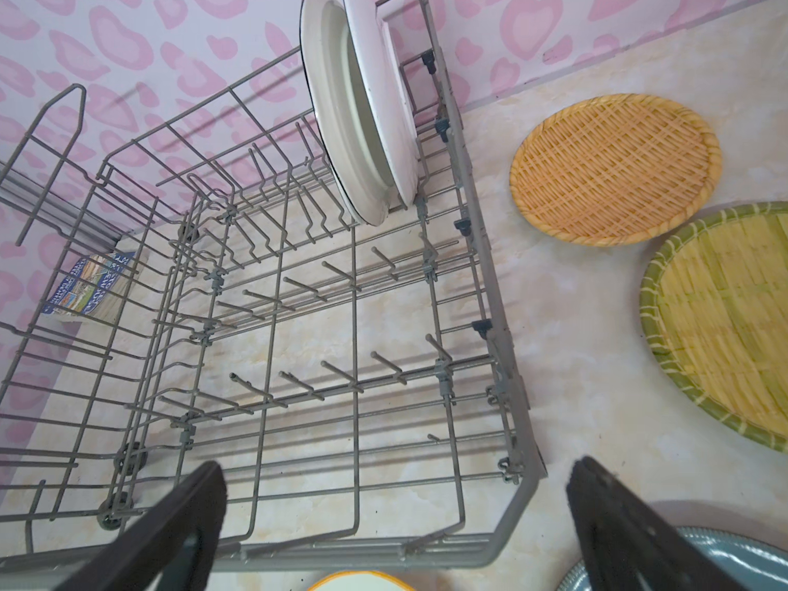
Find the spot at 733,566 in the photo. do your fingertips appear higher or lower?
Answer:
higher
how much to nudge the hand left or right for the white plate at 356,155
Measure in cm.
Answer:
2.6 cm left
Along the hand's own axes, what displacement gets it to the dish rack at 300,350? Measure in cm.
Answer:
10.7 cm left, 17.1 cm down, 28.1 cm forward
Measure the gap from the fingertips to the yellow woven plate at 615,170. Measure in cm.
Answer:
37.6 cm
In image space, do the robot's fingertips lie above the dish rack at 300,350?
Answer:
no
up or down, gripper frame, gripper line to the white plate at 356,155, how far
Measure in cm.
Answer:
4.6 cm up
